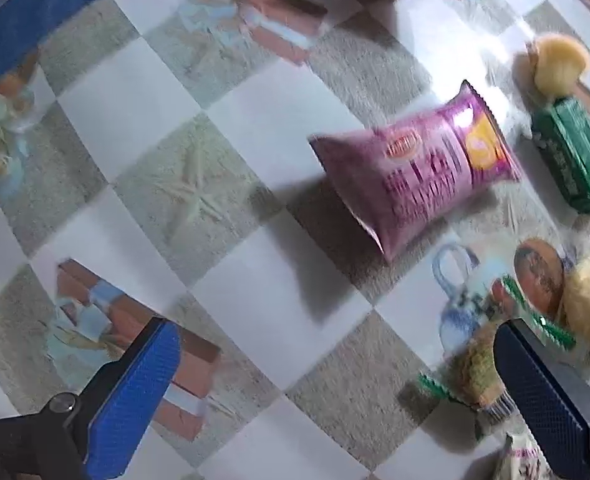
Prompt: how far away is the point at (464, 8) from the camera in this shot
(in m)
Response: 0.220 metres.

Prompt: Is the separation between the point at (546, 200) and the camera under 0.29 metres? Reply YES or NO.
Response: YES.

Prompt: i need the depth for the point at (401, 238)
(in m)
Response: 0.164 metres.

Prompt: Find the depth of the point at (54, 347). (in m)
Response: 0.161 metres.

